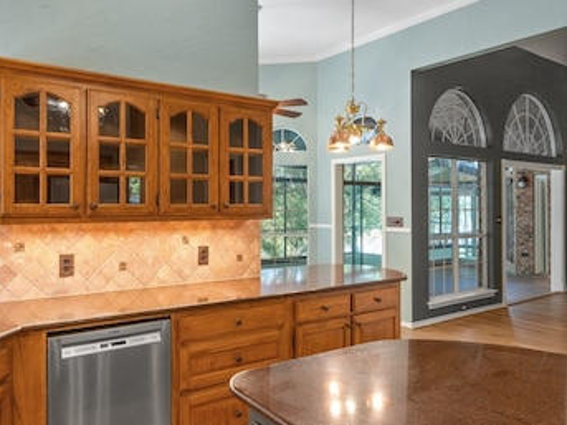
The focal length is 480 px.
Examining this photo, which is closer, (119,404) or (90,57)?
(119,404)

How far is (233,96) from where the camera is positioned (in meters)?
3.08

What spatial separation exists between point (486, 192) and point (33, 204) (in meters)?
5.92

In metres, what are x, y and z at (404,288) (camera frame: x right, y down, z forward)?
(1.42, 0.91, 5.79)

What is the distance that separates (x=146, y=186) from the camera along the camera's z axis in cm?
271

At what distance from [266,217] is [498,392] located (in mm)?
2204

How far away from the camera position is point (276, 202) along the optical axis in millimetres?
6658

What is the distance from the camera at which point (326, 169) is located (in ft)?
21.8

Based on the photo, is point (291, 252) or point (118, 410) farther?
point (291, 252)

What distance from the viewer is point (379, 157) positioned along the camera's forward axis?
6047 mm

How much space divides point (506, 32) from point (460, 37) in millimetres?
481

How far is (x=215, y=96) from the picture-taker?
9.84 ft

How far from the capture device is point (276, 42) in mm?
6284

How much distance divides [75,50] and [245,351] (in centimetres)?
206

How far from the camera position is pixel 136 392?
2.30 meters

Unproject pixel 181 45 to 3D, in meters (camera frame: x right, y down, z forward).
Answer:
(-0.71, -1.15, 3.24)

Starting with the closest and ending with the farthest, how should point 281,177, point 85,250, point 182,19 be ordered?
1. point 85,250
2. point 182,19
3. point 281,177

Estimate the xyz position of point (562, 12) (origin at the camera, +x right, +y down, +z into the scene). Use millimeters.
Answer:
(2481, -1789, 4492)

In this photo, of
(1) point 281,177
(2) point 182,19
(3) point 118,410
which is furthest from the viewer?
(1) point 281,177

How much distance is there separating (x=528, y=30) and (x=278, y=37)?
2799 millimetres

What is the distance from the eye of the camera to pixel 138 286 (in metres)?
2.97

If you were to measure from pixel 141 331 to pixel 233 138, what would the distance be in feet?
4.64

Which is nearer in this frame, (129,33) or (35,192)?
(35,192)
